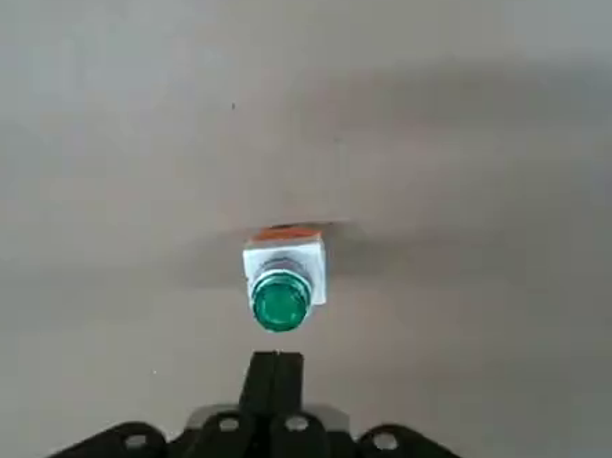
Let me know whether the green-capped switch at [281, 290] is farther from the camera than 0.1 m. yep
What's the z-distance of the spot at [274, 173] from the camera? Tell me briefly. About 0.282 m.
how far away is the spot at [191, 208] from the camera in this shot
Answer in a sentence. Its depth is about 0.288 m.
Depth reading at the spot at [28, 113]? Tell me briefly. Depth: 0.276 m.
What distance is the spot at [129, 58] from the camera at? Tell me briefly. Around 0.268 m.
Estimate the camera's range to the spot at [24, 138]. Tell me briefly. Approximately 0.280 m.
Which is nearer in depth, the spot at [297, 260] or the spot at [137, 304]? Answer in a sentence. That's the spot at [297, 260].
